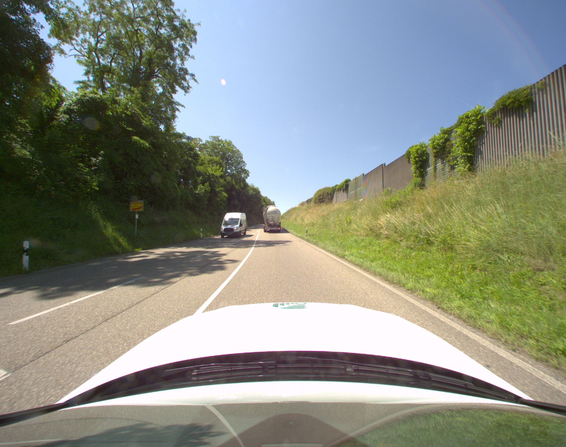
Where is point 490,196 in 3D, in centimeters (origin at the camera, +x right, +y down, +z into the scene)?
(642, -81, 668)

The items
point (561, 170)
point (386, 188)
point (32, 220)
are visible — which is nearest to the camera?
point (561, 170)

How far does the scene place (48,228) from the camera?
9465 millimetres

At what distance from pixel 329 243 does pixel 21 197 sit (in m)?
15.9

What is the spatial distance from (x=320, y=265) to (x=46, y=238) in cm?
1151

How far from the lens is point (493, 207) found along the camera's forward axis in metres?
6.66

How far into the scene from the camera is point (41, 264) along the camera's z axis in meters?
8.15

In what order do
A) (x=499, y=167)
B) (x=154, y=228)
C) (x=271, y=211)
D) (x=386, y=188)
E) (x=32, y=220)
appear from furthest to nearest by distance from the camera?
(x=271, y=211) → (x=386, y=188) → (x=154, y=228) → (x=32, y=220) → (x=499, y=167)

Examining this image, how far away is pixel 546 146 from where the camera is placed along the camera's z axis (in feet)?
27.2

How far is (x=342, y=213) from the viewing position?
22728 millimetres

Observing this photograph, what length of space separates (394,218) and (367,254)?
238 cm

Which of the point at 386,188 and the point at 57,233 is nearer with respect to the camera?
the point at 57,233

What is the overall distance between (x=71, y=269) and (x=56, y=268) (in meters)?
0.75

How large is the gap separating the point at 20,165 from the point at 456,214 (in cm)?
2153

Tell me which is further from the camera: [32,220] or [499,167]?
[32,220]

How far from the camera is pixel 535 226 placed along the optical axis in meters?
4.69

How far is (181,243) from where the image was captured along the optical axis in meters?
18.2

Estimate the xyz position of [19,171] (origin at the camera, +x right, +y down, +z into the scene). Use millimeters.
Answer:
(-14715, -2774, 11634)

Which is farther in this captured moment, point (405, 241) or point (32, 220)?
point (32, 220)

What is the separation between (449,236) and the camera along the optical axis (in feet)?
22.1

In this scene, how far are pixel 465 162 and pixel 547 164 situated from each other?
6.17 metres

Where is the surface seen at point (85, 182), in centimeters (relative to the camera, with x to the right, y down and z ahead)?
(-1160, -224, 1220)

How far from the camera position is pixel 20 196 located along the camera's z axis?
1026 centimetres
